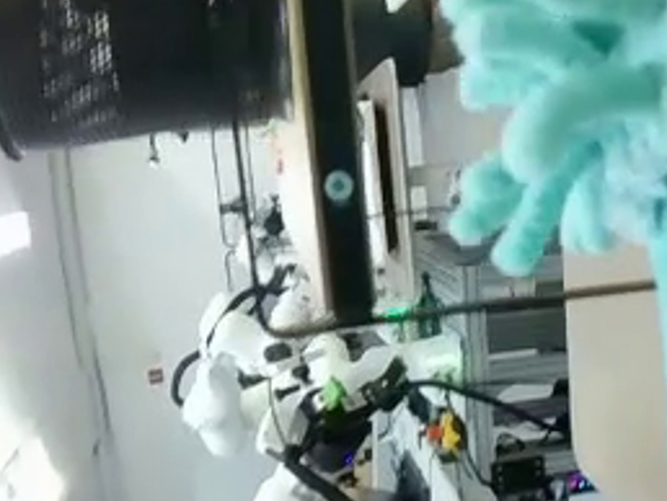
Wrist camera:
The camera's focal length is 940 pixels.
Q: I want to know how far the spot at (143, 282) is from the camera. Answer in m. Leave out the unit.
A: 6.316
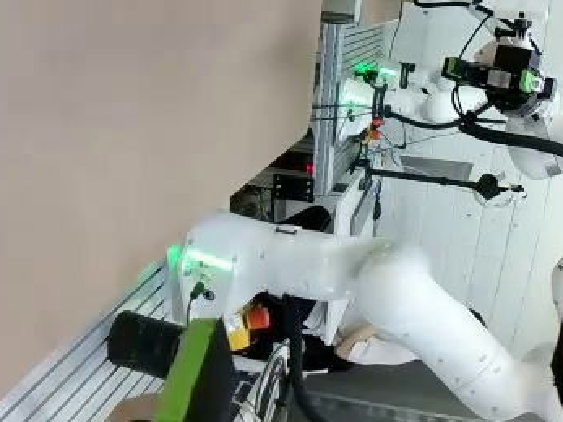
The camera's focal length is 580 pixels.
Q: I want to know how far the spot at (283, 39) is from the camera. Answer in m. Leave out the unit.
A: 0.838
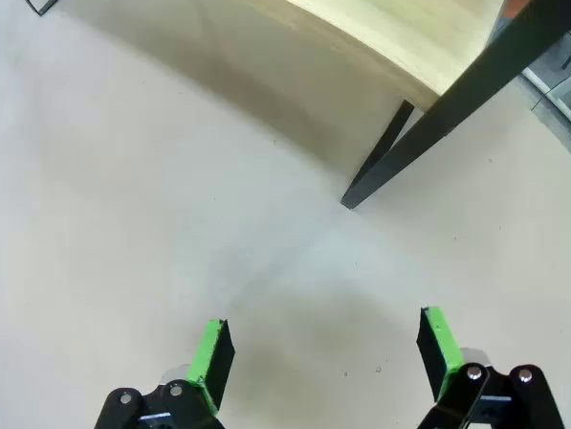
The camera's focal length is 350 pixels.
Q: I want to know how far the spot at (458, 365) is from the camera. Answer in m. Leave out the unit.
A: 0.090
